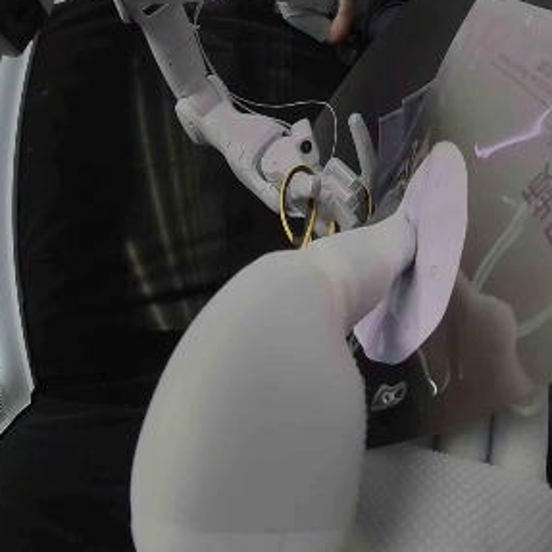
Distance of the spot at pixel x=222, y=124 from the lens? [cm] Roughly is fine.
42
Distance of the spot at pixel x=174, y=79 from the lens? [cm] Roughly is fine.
43
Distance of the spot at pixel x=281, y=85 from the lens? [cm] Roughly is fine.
105
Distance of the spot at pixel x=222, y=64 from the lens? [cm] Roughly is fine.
101
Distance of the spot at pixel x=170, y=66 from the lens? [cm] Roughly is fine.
41
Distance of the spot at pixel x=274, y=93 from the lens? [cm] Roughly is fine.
104
